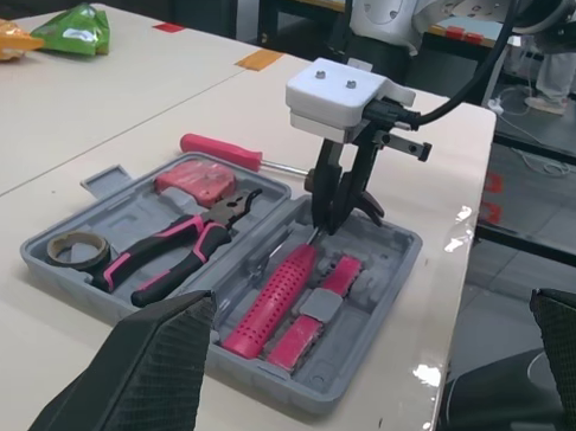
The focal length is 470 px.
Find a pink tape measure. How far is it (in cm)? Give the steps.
Location: (197, 178)
Opposite edges: (167, 170), (233, 192)
Apparent span = sqrt((233 - 167)^2 + (192 - 170)^2) = 70 px
Real span ≈ 6.1 cm
Depth = focal length * real span / apparent span = 470 * 6.1 / 70 = 41.0 cm
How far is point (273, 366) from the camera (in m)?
0.27
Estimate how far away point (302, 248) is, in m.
0.36
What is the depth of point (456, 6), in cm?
31.3
